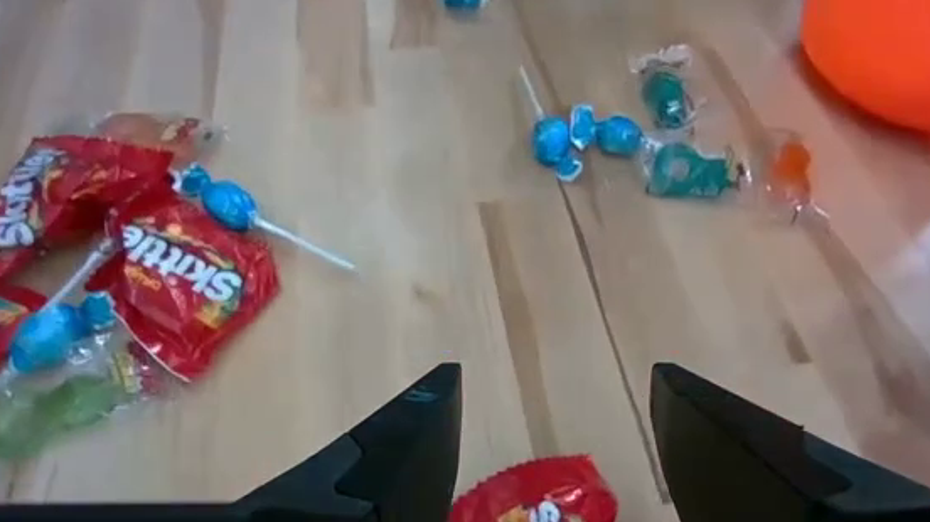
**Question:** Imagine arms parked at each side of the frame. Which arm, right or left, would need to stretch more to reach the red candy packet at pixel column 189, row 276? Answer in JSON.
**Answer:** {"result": "right"}

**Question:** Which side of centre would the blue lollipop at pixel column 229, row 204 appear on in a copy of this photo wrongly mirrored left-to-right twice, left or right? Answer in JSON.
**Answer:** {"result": "left"}

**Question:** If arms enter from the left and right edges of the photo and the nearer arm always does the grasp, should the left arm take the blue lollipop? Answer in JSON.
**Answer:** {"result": "yes"}

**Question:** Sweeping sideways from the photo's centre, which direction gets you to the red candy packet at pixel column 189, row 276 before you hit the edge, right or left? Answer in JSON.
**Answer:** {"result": "left"}

